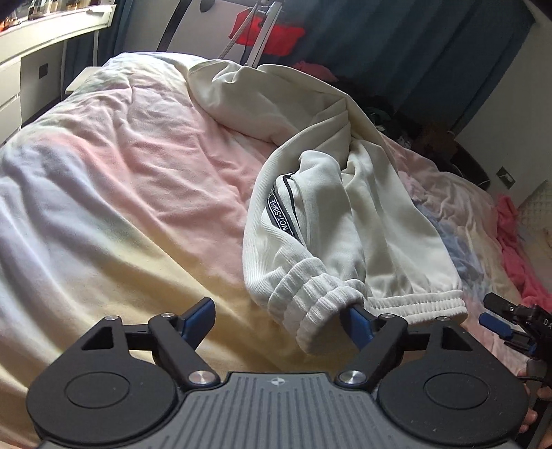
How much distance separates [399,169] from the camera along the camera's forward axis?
700 millimetres

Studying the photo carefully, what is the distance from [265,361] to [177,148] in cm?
29.2

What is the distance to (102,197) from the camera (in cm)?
22.4

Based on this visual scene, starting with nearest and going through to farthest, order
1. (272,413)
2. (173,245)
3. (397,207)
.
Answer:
(272,413)
(173,245)
(397,207)

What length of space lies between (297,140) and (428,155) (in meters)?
1.368

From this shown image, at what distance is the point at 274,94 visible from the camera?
0.439 metres

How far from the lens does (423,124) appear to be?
1.718 meters

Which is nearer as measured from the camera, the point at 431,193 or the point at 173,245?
the point at 173,245

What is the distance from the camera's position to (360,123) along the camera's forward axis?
481mm

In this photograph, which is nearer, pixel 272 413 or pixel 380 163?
pixel 272 413

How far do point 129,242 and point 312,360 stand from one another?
205mm

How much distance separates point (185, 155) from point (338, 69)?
5.625ft

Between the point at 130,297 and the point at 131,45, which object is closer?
the point at 130,297

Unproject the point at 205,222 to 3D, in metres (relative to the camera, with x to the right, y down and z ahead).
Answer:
(-0.082, -0.018, 0.275)

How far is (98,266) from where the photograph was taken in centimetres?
18.4

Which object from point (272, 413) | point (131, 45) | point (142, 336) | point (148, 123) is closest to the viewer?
point (272, 413)

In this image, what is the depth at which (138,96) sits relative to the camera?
348 millimetres

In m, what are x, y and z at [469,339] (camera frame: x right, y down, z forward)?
(0.070, 0.037, 0.070)

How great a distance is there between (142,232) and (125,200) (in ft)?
0.153

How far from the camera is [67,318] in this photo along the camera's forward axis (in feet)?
0.445

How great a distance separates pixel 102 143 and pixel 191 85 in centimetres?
27.4

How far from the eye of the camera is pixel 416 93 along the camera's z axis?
1.547 metres

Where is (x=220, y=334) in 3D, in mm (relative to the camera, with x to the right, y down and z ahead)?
(-52, 83, 209)
